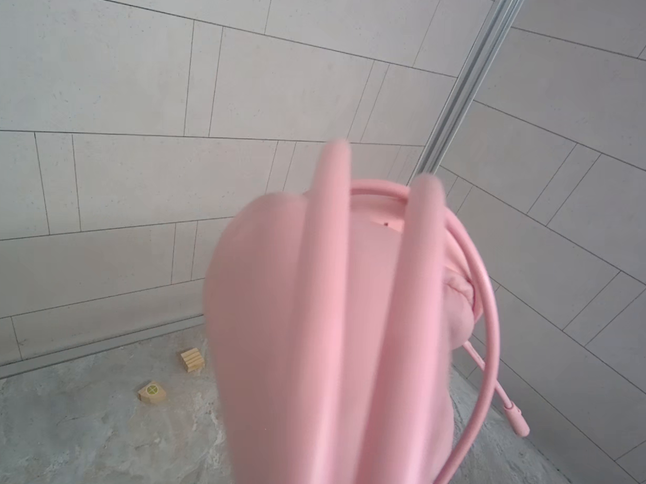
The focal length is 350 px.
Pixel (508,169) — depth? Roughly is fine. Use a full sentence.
Pixel (508,169) sits 0.74 m from the camera.
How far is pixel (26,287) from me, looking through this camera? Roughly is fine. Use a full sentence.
By my estimate, pixel (26,287) is 0.43 m from the camera.
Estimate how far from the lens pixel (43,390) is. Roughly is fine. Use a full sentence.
Pixel (43,390) lies at roughly 0.44 m from the camera.
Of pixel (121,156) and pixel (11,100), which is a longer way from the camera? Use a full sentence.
Between pixel (121,156) and pixel (11,100), the greater distance from the camera belongs to pixel (121,156).
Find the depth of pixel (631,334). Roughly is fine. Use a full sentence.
The photo places pixel (631,334) at a depth of 0.64 m.
